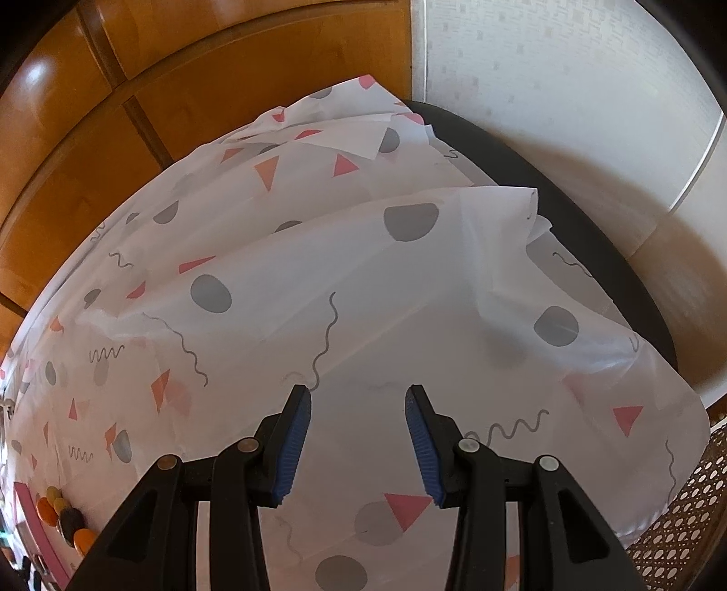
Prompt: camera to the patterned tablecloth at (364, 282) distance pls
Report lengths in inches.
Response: 6.4 inches

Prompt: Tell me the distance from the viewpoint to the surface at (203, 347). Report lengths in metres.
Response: 0.180 metres

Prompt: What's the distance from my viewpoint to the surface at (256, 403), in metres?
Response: 0.160 metres

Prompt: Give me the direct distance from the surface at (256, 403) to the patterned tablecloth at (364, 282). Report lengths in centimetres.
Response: 10.0 centimetres

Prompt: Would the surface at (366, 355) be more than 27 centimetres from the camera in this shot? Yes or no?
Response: no

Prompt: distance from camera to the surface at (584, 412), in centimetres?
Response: 13.3 centimetres

